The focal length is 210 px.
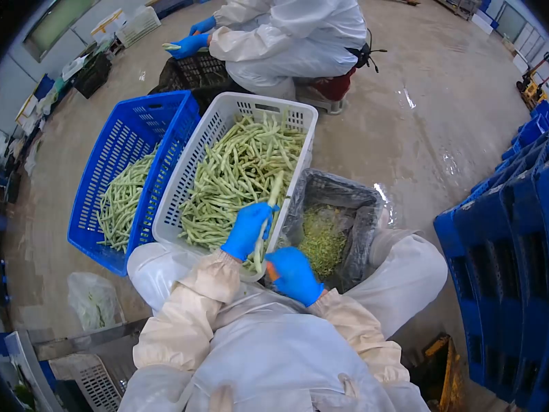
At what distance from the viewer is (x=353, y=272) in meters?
0.583

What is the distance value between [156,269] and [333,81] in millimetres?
900

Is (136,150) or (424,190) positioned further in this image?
(136,150)

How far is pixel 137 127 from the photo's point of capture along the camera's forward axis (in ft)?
2.663

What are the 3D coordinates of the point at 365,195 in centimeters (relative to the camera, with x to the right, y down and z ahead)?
(30.1, -3.8, 65.3)

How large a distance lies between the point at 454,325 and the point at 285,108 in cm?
114.5

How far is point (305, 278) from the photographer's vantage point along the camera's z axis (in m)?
0.381

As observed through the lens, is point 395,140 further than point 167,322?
Yes

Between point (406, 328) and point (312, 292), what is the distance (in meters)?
0.672

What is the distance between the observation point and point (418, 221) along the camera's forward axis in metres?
0.747

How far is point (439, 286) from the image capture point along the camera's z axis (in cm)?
30.8

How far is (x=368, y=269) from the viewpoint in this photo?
56.3 cm

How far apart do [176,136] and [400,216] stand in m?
0.926

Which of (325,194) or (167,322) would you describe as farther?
(325,194)

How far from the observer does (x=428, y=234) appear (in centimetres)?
71.5

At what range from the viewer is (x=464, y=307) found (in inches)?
22.05

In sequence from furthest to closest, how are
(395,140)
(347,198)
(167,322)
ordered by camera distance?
1. (395,140)
2. (347,198)
3. (167,322)

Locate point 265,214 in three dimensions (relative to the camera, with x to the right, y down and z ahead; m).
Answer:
(-0.019, 0.017, 0.425)

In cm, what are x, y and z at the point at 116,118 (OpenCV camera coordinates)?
(-69.0, -39.5, 66.9)

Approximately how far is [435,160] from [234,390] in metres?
1.077

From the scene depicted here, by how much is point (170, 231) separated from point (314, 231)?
51.6cm

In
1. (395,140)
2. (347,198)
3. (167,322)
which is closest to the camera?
(167,322)

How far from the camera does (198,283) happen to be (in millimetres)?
325
